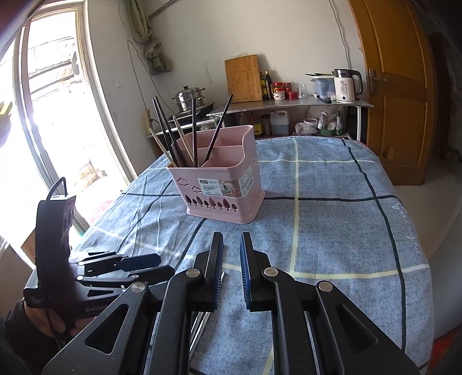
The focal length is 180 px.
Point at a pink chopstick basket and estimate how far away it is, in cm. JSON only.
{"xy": [223, 190], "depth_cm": 27.6}
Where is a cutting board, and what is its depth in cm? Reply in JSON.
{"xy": [242, 72], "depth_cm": 128.0}
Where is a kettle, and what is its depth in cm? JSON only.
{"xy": [345, 85], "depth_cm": 78.2}
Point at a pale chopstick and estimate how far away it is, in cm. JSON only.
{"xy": [172, 164], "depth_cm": 31.6}
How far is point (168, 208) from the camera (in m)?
0.39
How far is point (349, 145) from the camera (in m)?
0.42
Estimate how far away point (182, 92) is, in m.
1.27
